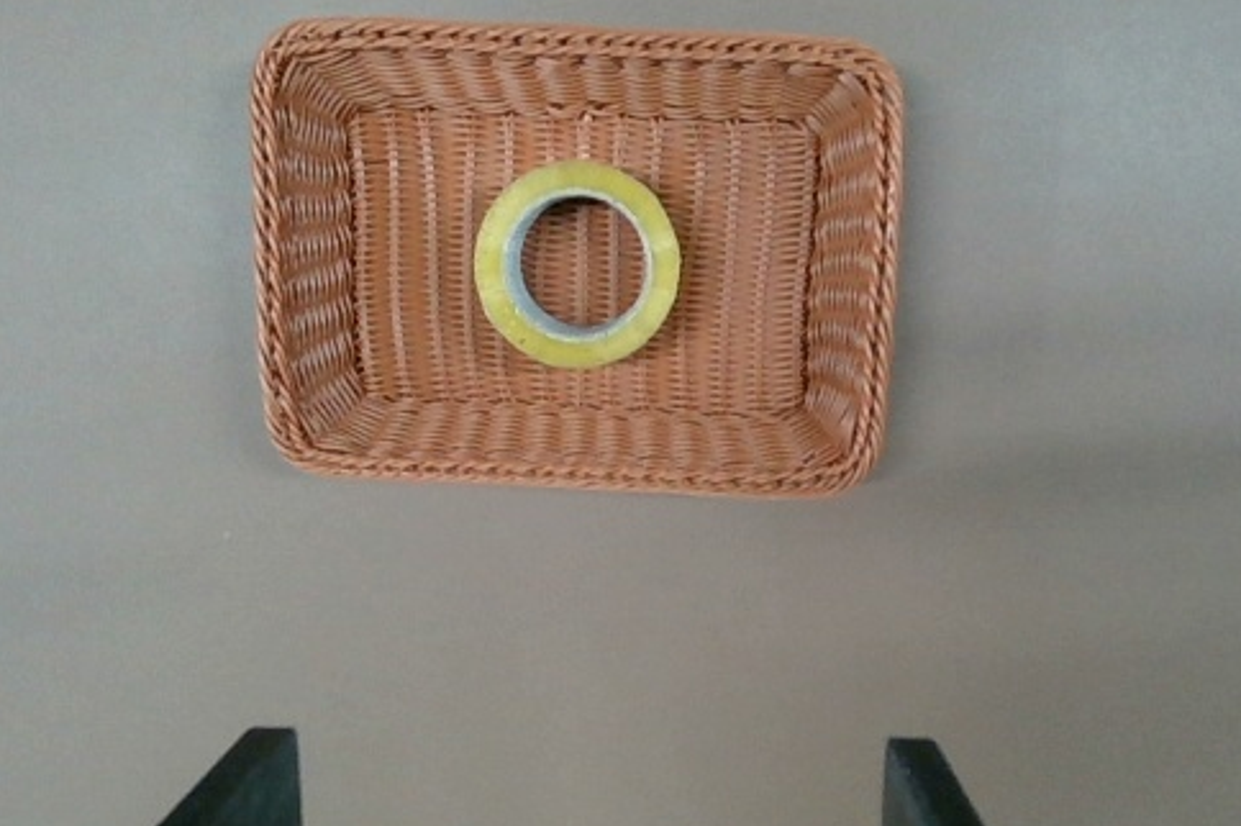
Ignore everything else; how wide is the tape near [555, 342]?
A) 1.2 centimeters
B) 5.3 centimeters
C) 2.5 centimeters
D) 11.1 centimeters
D) 11.1 centimeters

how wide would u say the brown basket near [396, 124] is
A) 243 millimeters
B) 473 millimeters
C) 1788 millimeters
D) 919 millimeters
A) 243 millimeters

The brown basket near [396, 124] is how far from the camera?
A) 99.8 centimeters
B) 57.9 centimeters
B) 57.9 centimeters

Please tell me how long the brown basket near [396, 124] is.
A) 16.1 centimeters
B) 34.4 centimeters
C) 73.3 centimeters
B) 34.4 centimeters

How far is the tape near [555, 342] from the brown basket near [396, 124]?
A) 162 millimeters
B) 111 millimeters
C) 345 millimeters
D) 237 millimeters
A) 162 millimeters

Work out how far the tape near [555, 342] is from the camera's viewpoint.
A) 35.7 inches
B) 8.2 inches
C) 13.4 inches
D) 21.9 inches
D) 21.9 inches

